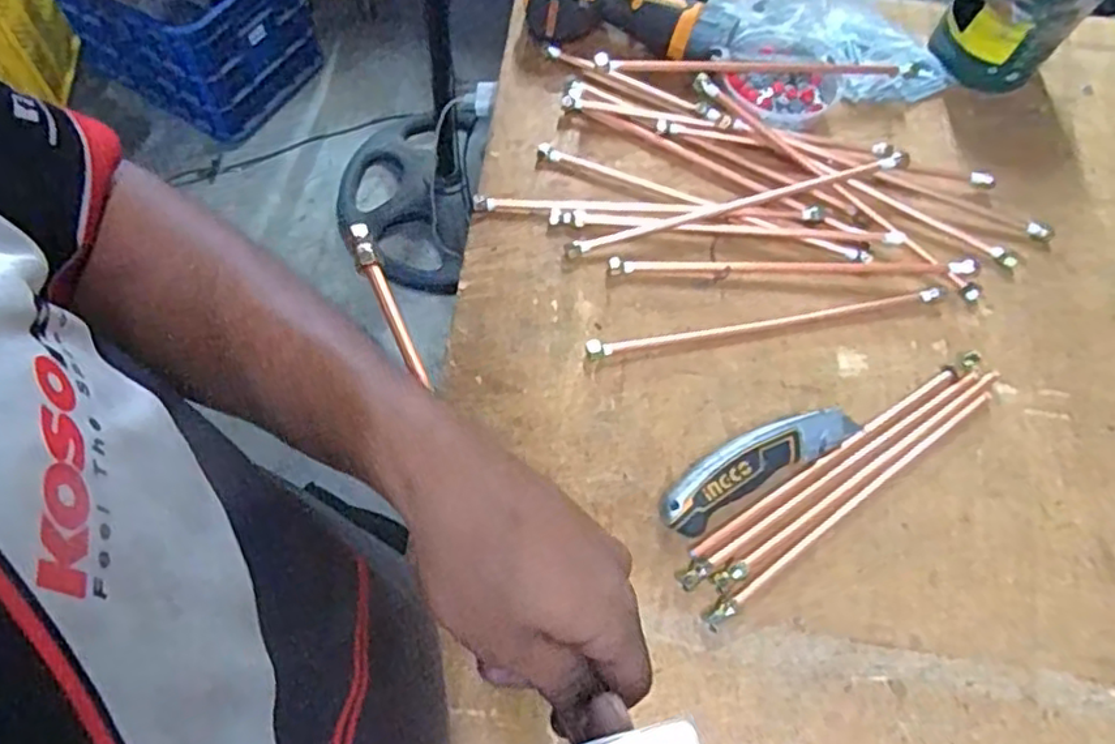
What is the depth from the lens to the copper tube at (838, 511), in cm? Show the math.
Opposite edges: (704, 616), (980, 384)
Physical size parallel to the image plane ≈ 27.2 cm
Apparent size = √((980 − 704)² + (616 − 384)²) = 361 px
Focal length ≈ 740 px
Depth = focal length × physical size / apparent size = 740 × 27.2 / 361 = 55.8 cm
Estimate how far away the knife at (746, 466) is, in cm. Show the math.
Opposite edges: (665, 528), (842, 411)
Physical size parallel to the image plane ≈ 16.1 cm
Apparent size = √((842 − 665)² + (528 − 411)²) = 212 px
Depth = focal length × physical size / apparent size = 740 × 16.1 / 212 = 56.2 cm
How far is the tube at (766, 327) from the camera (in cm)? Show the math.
Opposite edges: (585, 354), (944, 297)
Physical size parallel to the image plane ≈ 30.6 cm
Apparent size = √((944 − 585)² + (354 − 297)²) = 363 px
Depth = focal length × physical size / apparent size = 740 × 30.6 / 363 = 62.4 cm
